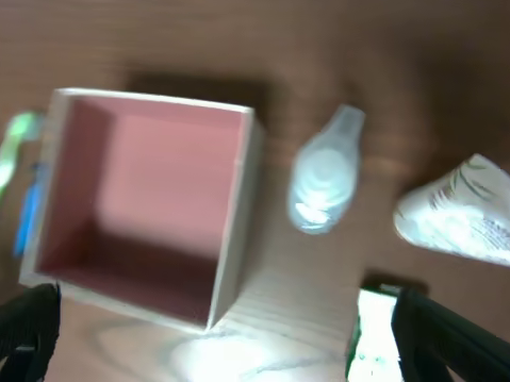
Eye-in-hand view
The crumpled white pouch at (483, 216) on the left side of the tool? no
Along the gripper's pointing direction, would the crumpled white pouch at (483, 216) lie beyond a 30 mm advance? yes
